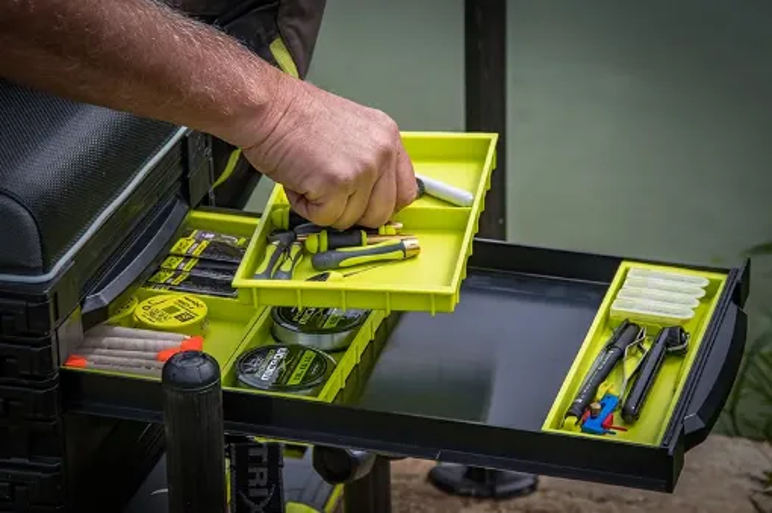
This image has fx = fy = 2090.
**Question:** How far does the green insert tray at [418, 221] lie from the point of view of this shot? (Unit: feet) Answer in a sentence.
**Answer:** The camera depth at the green insert tray at [418, 221] is 6.2 ft.

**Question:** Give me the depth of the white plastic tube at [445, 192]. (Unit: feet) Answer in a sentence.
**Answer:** The range from the camera to the white plastic tube at [445, 192] is 6.2 ft.

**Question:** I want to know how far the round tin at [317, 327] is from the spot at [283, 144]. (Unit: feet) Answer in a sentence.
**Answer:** The estimated distance from the spot at [283, 144] to the round tin at [317, 327] is 0.6 ft.

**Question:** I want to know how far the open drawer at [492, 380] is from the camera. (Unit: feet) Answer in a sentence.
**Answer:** Looking through the camera, the open drawer at [492, 380] is about 6.0 ft away.

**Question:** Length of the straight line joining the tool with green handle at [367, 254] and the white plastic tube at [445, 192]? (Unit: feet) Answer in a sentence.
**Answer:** The straight-line distance between the tool with green handle at [367, 254] and the white plastic tube at [445, 192] is 0.4 ft.

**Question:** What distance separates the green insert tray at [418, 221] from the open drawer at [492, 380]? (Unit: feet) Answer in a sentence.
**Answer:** distance from the green insert tray at [418, 221] to the open drawer at [492, 380] is roughly 0.5 ft

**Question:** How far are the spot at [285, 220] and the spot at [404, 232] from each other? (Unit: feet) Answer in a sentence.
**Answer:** The Euclidean distance from the spot at [285, 220] to the spot at [404, 232] measures 0.4 ft.

